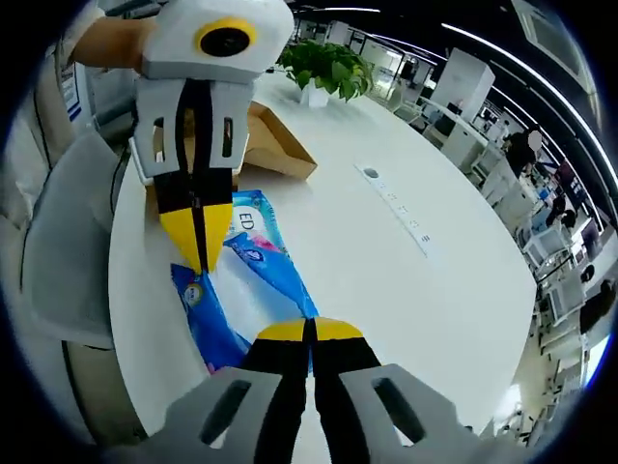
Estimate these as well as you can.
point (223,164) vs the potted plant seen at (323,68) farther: the potted plant seen at (323,68)
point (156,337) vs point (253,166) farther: point (253,166)
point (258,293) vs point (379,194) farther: point (379,194)
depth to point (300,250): 31.5 centimetres
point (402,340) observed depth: 25.3 centimetres
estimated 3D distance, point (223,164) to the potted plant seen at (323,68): 67.4 centimetres
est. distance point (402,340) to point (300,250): 21.5 centimetres
